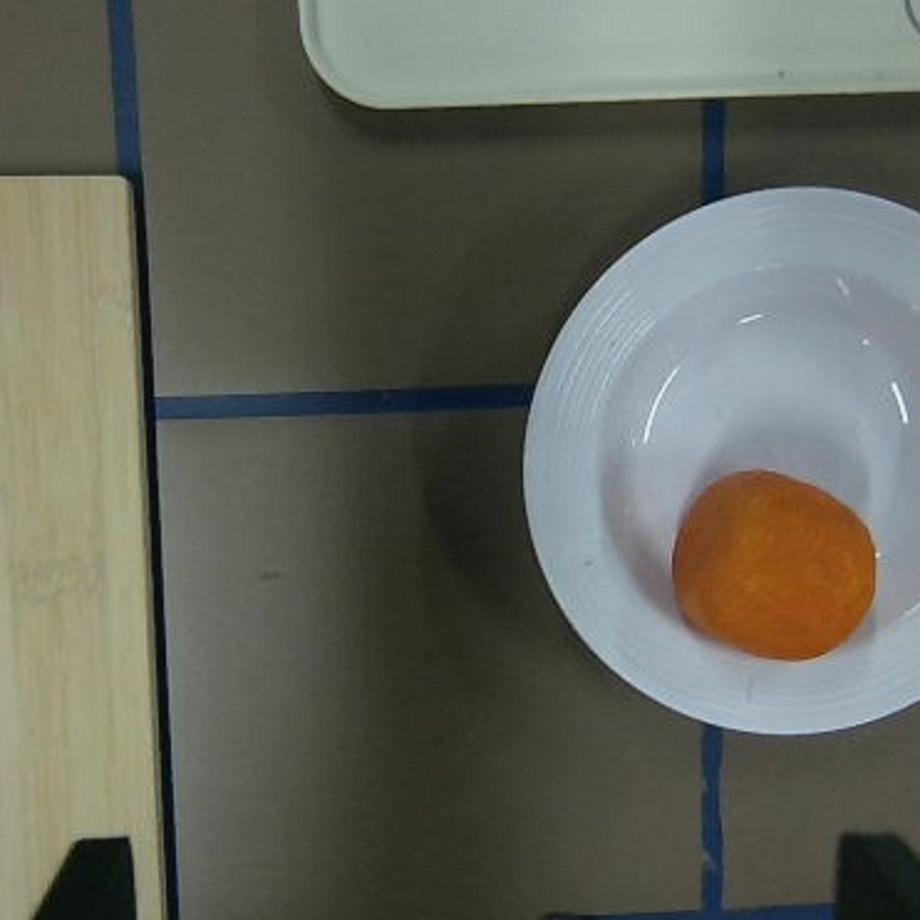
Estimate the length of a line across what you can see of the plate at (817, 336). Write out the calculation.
True size ~ 22.0 cm
Edges: (794, 189), (794, 732)
Apparent size = 732 - 189 = 543 px
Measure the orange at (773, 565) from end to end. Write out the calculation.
True size ~ 7.7 cm
Edges: (679, 529), (871, 603)
Apparent size = sqrt((871 - 679)**2 + (603 - 529)**2) = 206 px
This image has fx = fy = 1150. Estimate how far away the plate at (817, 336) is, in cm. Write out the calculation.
Depth = focal length * true size / apparent size = 1150 * 22.0 / 543 = 46.6 cm
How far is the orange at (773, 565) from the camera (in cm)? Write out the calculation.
Depth = focal length * true size / apparent size = 1150 * 7.7 / 206 = 43.0 cm
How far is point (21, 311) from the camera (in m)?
0.46
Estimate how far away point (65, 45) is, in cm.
46.1
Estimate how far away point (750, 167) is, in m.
0.48
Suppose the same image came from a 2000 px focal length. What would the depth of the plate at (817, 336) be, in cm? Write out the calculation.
Depth = focal length * true size / apparent size = 2000 * 22.0 / 543 = 81.0 cm
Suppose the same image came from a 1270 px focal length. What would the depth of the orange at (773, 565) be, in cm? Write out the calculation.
Depth = focal length * true size / apparent size = 1270 * 7.7 / 206 = 47.5 cm
